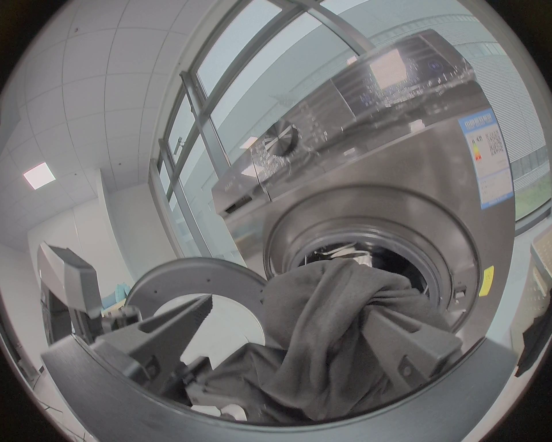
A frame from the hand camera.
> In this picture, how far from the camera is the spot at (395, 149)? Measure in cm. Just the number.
13.9
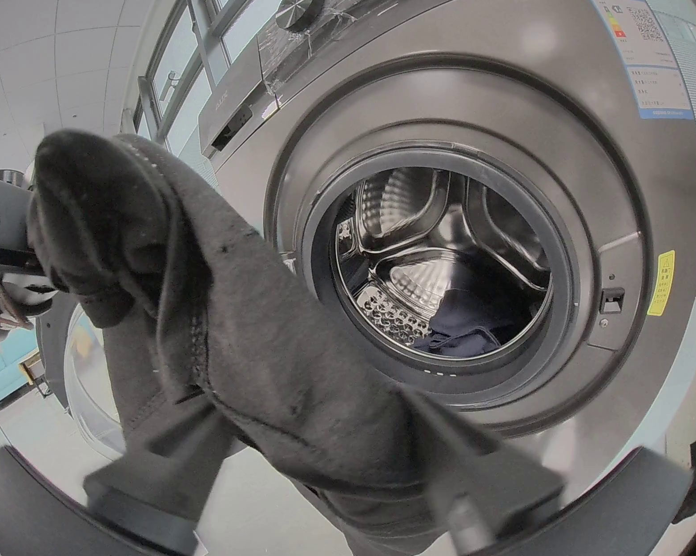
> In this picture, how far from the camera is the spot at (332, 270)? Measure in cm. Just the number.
37.1
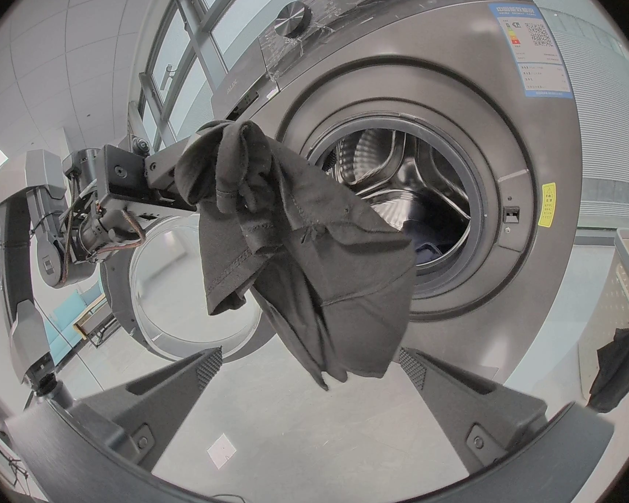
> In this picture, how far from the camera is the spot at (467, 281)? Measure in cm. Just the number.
25.3
